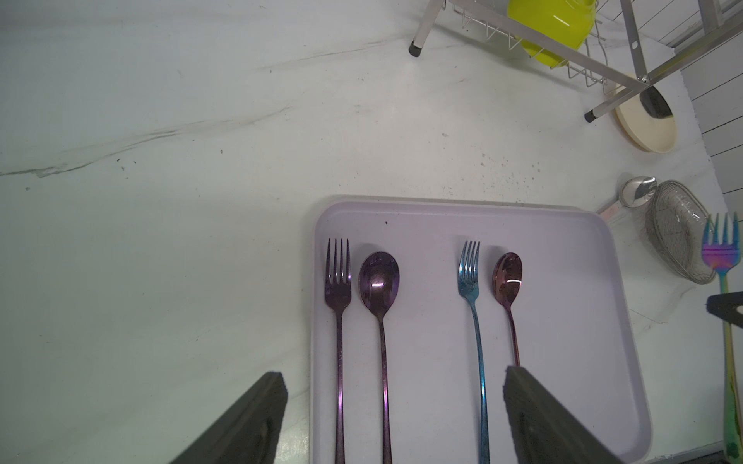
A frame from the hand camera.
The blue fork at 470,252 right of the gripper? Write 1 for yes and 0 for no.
1
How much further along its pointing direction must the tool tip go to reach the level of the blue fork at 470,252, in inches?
7.3 in forward.
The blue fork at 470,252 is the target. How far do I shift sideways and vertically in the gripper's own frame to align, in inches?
The gripper should go 4.1 in right and 2.4 in down.
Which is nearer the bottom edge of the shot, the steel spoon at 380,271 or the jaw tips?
The jaw tips are closer to the bottom edge than the steel spoon at 380,271.
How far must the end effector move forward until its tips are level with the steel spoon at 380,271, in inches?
Looks like 5.3 in.
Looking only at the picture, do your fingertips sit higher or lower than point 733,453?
The fingertips are higher in the picture.
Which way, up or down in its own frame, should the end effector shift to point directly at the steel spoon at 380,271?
It's down in the gripper's frame.
